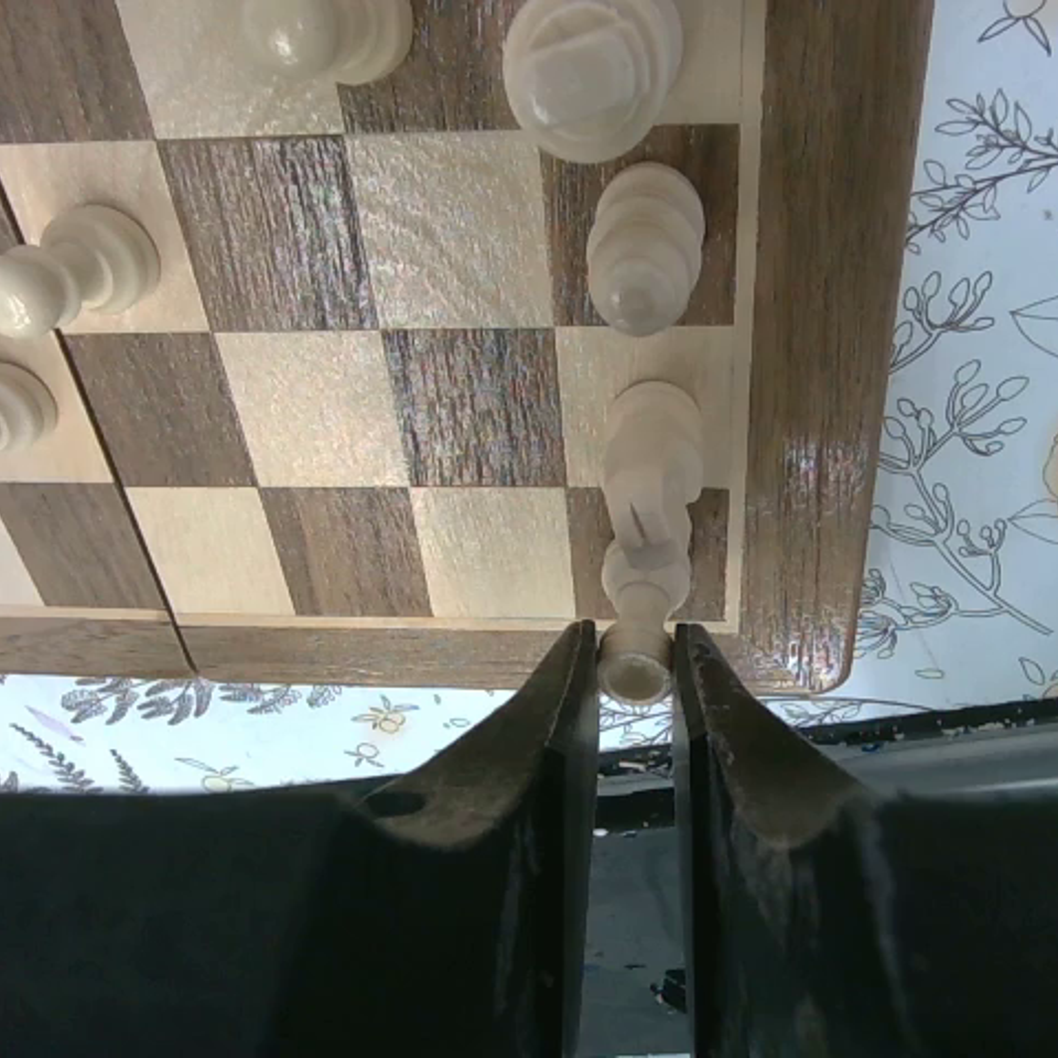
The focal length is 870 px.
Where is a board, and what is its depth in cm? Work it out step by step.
Position in the image: (360, 384)
Opposite edges: (62, 339), (884, 344)
Span in the image = sqrt((884 - 62)^2 + (344 - 339)^2) = 822 px
True span ≈ 14.3 cm
Distance from the camera = focal length * true span / span in the image = 870 * 14.3 / 822 = 15.1 cm
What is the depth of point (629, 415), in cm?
14.4
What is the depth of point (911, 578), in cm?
19.7
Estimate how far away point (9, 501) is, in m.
0.171
